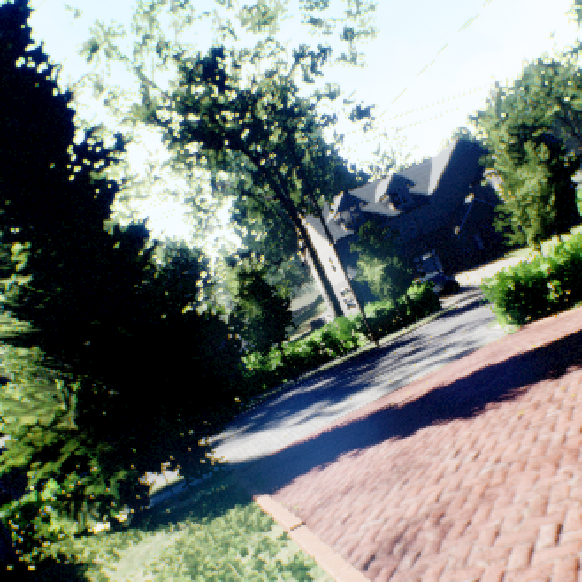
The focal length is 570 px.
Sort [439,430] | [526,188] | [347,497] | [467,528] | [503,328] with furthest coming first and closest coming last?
1. [526,188]
2. [503,328]
3. [439,430]
4. [347,497]
5. [467,528]

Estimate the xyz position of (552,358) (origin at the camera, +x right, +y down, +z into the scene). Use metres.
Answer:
(4.50, 1.17, 9.23)

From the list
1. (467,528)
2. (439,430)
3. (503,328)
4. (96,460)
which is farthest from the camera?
(503,328)

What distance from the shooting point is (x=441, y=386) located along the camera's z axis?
12562mm

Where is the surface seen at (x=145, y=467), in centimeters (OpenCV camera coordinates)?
(-307, 387, 1220)

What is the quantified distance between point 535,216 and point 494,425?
1631 centimetres

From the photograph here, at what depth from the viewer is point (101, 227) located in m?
13.8

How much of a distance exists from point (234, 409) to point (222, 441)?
938cm

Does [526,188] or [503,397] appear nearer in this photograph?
[503,397]

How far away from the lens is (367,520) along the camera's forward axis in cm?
551

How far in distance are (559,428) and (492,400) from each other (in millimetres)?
2708

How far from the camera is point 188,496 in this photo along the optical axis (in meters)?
14.4

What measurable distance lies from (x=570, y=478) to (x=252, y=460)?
12.8 m

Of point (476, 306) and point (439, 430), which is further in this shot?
point (476, 306)

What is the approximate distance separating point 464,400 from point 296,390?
1887 cm

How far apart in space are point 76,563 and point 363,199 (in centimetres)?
4818

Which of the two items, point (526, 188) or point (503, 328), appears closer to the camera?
point (503, 328)

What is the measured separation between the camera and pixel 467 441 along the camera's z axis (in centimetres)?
662

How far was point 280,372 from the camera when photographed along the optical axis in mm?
32488

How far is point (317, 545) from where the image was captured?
17.8 feet

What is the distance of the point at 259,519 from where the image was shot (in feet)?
25.5

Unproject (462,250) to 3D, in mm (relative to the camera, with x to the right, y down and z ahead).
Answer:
(15379, -3395, 49510)

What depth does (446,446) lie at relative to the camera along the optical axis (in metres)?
6.85
